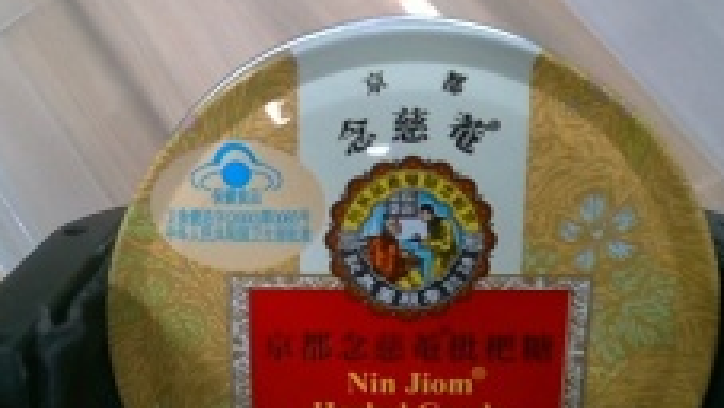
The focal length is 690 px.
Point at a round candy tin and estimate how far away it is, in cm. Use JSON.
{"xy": [416, 278], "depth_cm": 6.6}
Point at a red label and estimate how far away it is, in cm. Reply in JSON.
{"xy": [358, 371], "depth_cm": 6.8}
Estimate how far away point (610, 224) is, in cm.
6.5
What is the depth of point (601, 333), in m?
0.066
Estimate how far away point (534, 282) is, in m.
0.065
